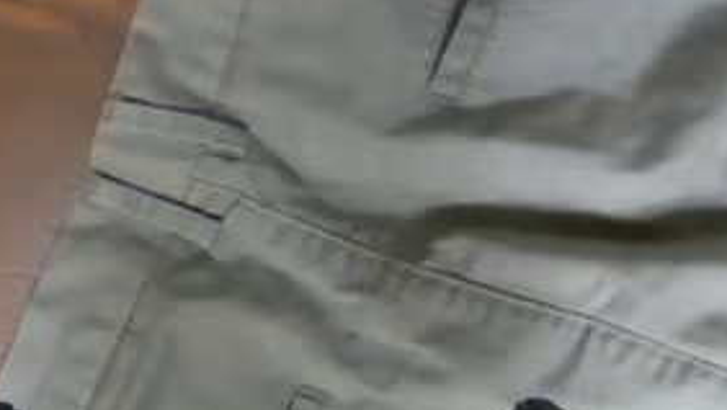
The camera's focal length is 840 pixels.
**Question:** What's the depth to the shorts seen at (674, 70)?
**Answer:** 0.321 m, roughly.

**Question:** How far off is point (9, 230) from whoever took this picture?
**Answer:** Roughly 0.292 m from the viewpoint.

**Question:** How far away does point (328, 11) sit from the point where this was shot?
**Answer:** Close to 0.295 m.

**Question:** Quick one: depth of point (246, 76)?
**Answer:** That's 0.295 m.

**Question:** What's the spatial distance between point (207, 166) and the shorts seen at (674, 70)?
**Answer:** They're about 0.175 m apart.

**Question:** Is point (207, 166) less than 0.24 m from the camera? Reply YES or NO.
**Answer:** NO

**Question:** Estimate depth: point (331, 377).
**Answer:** 0.323 m.

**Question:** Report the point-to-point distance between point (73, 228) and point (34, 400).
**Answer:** Somewhere around 0.068 m.

